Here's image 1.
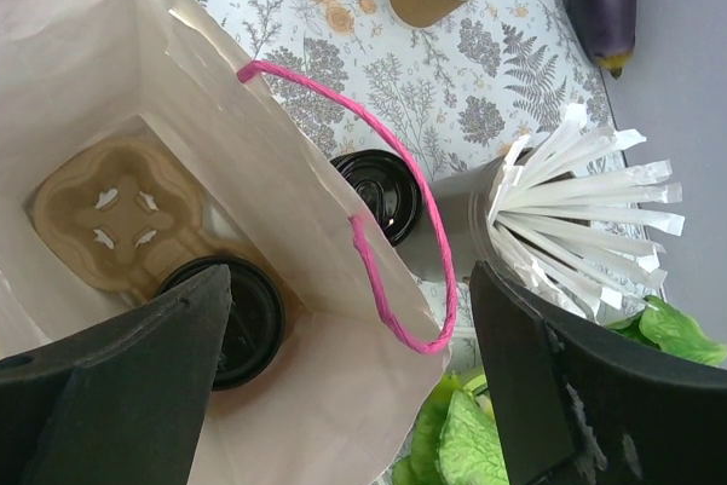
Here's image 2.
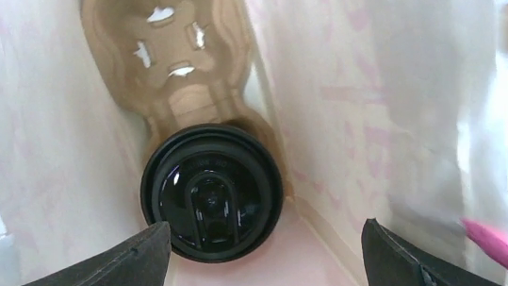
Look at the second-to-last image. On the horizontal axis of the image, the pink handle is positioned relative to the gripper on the left.
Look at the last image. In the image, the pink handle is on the right.
